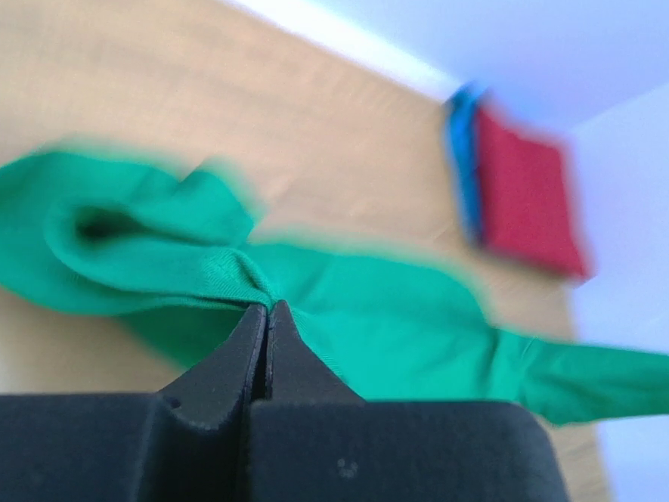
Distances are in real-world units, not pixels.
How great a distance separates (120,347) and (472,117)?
57.2cm

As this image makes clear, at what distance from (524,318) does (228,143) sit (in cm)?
47.7

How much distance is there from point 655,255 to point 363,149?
1.641 ft

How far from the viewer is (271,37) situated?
55.8 cm

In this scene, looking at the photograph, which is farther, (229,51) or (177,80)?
(229,51)

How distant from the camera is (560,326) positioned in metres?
0.760

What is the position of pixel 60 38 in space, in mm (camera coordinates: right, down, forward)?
(-236, -184, 401)

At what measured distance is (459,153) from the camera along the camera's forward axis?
71.6cm

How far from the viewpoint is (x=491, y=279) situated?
2.255ft

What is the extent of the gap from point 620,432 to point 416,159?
1.630 ft

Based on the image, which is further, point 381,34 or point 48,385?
point 381,34

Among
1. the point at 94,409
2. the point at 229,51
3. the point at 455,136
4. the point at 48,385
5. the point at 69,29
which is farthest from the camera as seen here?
the point at 455,136

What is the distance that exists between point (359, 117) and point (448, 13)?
183 millimetres

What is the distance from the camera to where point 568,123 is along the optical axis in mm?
886

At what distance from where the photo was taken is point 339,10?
0.618 meters

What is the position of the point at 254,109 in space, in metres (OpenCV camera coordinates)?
(-0.085, -0.150, 0.513)

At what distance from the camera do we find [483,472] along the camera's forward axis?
0.101ft

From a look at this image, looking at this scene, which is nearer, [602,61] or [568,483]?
[568,483]

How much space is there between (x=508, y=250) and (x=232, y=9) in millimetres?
452

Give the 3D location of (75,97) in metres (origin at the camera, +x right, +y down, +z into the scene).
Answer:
(-0.219, -0.129, 0.394)

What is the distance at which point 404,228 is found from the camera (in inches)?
23.87

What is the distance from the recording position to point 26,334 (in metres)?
0.326

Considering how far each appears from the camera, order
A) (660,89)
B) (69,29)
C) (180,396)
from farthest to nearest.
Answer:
(660,89)
(69,29)
(180,396)
